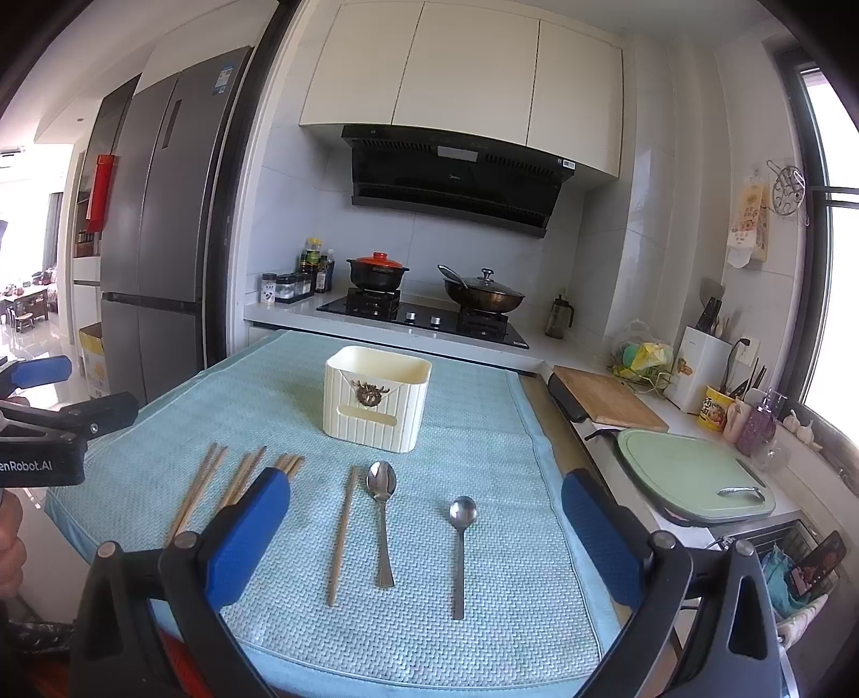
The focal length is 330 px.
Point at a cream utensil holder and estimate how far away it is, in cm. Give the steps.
Location: (376, 398)
Edge pixels: (324, 389), (423, 407)
Apparent span = sqrt((423 - 324)^2 + (407 - 389)^2) = 101 px
Real span ≈ 15.8 cm
Distance = focal length * real span / apparent span = 330 * 15.8 / 101 = 51.6 cm
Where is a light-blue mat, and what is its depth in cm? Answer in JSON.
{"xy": [483, 441], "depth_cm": 60.7}
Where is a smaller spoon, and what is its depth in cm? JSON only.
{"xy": [460, 548], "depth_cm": 35.3}
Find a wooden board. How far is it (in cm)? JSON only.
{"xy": [607, 400], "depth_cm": 67.9}
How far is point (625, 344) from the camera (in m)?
0.953
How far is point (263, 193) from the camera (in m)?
0.928
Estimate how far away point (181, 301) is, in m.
0.965
